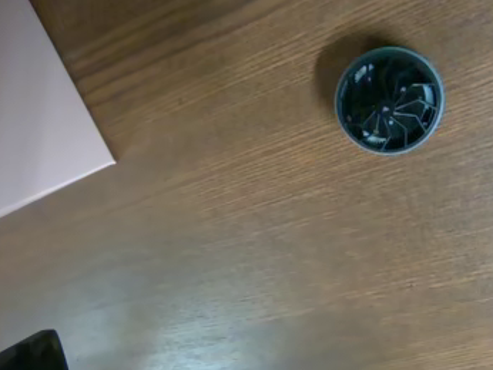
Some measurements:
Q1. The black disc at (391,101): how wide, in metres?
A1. I'd put it at 0.05 m.

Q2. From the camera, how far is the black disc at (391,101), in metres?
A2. 0.23 m or so.

